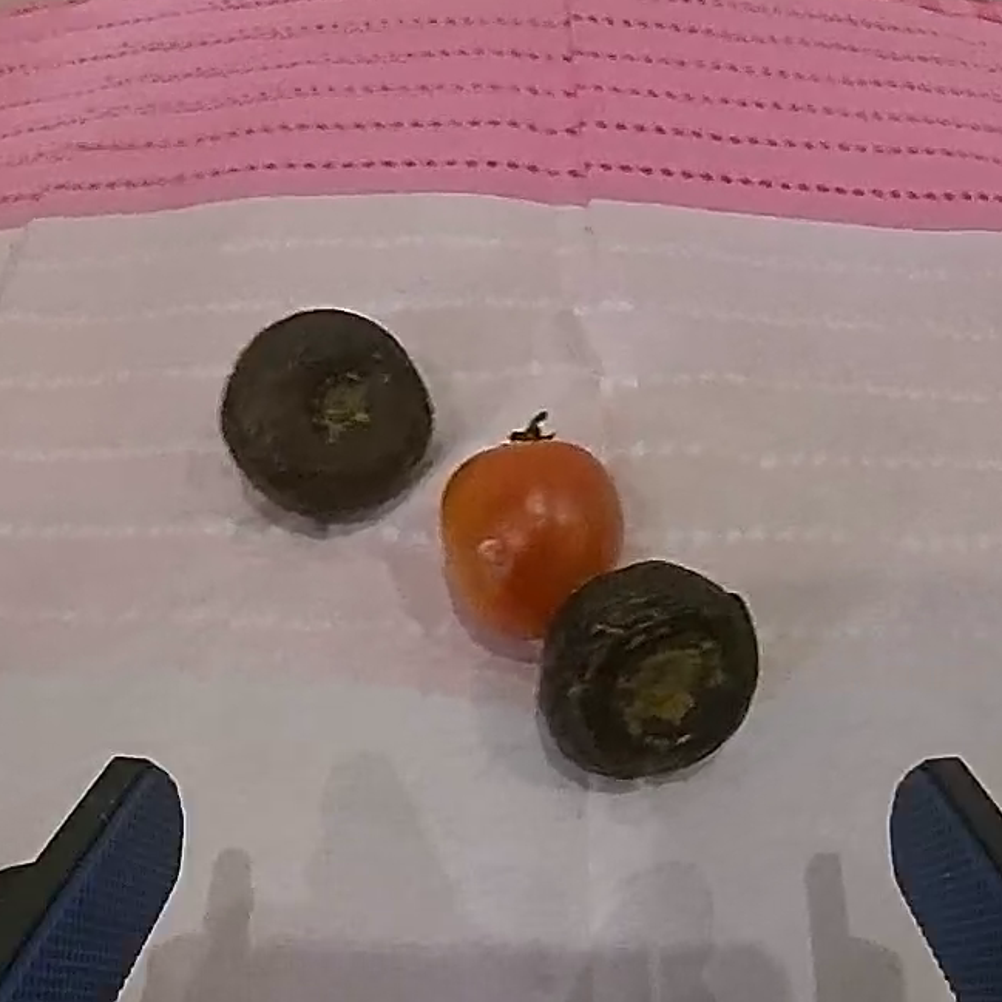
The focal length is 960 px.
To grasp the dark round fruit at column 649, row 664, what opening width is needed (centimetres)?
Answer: 3 cm
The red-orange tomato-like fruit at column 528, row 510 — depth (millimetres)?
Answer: 157 mm
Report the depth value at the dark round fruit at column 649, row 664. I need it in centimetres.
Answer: 14 cm
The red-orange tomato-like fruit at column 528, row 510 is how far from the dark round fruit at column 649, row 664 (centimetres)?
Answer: 3 cm
